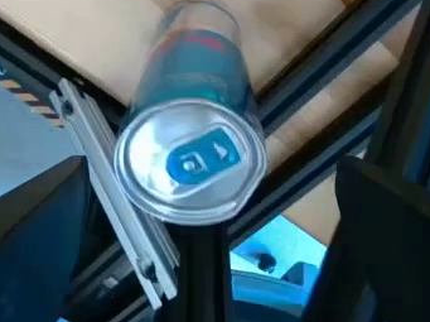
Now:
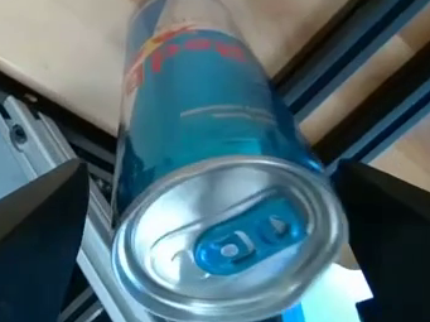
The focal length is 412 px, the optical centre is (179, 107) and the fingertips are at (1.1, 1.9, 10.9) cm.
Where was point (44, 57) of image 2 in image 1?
[92, 49]
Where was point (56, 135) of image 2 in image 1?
[95, 111]
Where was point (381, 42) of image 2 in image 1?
[363, 50]
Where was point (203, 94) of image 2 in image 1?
[186, 66]
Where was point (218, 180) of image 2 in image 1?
[183, 115]
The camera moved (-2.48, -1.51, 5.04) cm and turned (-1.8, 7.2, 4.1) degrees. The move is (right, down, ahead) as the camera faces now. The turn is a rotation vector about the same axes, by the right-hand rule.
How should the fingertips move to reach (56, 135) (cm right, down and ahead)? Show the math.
Same point in image 1: (95, 111)
Lens distortion: small
Without the rotation = (95, 111) rotated by (1.8, -7.2, -4.1) degrees = (39, 106)
Shift in y = 106 − 135 = -29 px
Pixels from centre = 106 − 107 = -1 px
Depth = (focal length × move down − pixels from centre × move ahead) / shift = (412 × (-1.51) − (-1) × 5.04) / (-29) = (-622.12 − (-5.04)) / (-29) = -617.08 / (-29) = 21.3 cm
Right of the camera = (x − centre x) × depth / focal length = (56 − 179) × 21.3 / 412 = -6.4 cm
Down from the camera = (y − centre y) × depth / focal length = (135 − 107) × 21.3 / 412 = 1.4 cm
From the fingertips = (right, down, depth) − fingertips = (-6.4, 1.4, 21.3) − (1.1, 1.9, 10.9) = (-7.5, -0.5, 10.4) cm
Would closing now pinch that exact spot? no
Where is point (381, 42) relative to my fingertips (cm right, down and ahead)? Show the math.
Same point in image 1: (363, 50)
Lens distortion: small
Without the rotation = (363, 50) rotated by (1.8, -7.2, -4.1) degrees = (300, 29)
Shift in x = 300 − 381 = -81 px
Pixels from centre = 300 − 179 = 121 px
Depth = (focal length × move right − pixels from centre × move ahead) / shift = (412 × (-2.48) − 121 × 5.04) / (-81) = (-1021.76 − 609.84) / (-81) = -1631.6 / (-81) = 20.1 cm
Right of the camera = (x − centre x) × depth / focal length = (381 − 179) × 20.1 / 412 = 9.9 cm
Down from the camera = (y − centre y) × depth / focal length = (42 − 107) × 20.1 / 412 = -3.2 cm
From the fingertips = (right, down, depth) − fingertips = (9.9, -3.2, 20.1) − (1.1, 1.9, 10.9) = (8.8, -5.1, 9.2) cm
Would closing now pinch that exact spot? no
